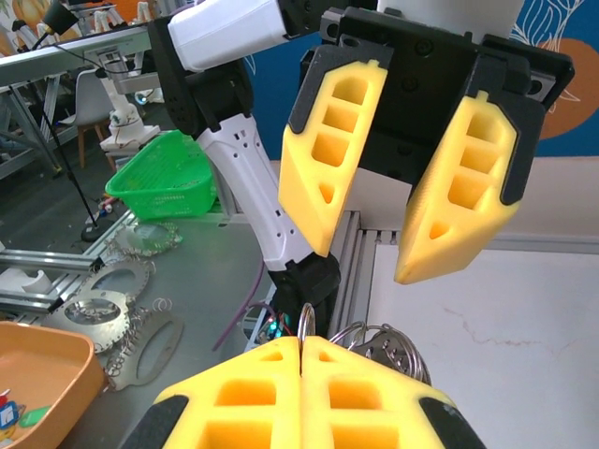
Q1. Which of the green basket at [164, 178] and the orange bin at [65, 355] is at the front, depth-wise?
A1. orange bin

Q2. The spot at pixel [160, 315] is how far from the camera (metres)? Number only.
A2. 0.622

Q3. Going by depth from the camera, is the spot at pixel [467, 127] the nearer one relative to the spot at pixel [345, 396]? Yes or no?
A3. no

